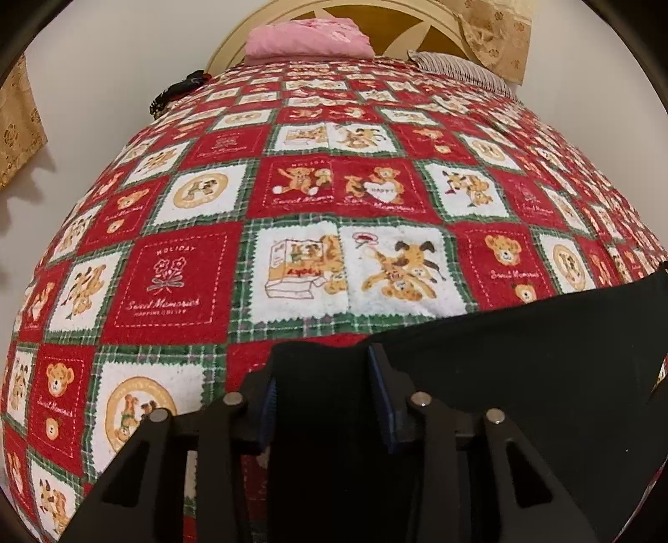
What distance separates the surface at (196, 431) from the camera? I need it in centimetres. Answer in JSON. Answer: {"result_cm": 6.3}
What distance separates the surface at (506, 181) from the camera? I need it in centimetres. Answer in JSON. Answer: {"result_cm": 21.8}
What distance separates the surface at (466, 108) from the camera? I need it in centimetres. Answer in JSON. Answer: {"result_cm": 41.8}
